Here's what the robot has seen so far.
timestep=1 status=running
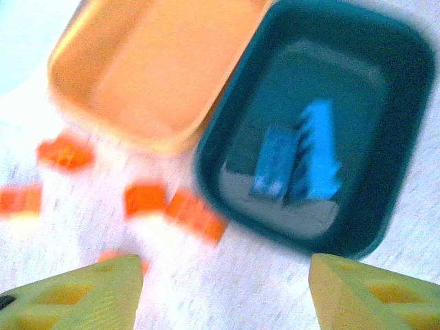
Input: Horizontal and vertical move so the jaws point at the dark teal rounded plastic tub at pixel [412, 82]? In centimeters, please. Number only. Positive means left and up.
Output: [-18.3, +3.2]
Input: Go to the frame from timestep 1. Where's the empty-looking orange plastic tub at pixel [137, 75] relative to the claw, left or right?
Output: left
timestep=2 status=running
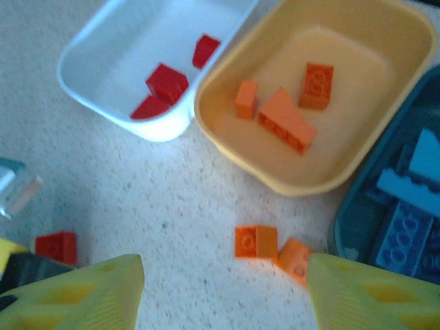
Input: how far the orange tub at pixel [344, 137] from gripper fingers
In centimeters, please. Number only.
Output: 25.6
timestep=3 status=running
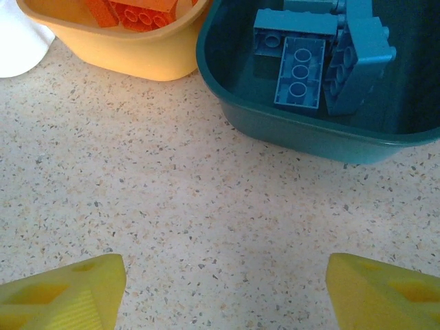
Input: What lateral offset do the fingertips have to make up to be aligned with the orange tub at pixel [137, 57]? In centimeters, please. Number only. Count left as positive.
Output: +6.4
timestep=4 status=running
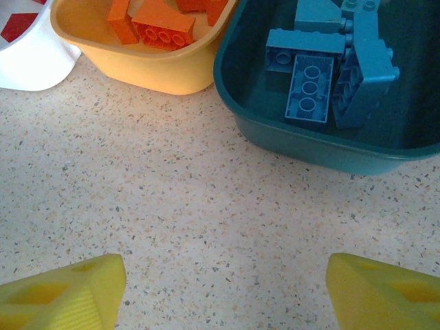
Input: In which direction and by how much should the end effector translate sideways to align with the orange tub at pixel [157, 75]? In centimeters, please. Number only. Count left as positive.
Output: +5.4
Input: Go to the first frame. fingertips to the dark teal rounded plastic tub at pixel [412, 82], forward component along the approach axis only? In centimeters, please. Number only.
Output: 20.0
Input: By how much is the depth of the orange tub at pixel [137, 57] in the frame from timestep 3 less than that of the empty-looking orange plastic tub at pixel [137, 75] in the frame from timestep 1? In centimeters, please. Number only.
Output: 11.5
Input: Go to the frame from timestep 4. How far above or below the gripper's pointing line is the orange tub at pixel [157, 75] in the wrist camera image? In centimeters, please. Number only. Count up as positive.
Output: +4.2
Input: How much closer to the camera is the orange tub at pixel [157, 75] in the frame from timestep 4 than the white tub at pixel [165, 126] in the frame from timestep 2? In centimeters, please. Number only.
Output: 5.9
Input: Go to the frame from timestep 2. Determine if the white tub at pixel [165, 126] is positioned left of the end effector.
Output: Yes
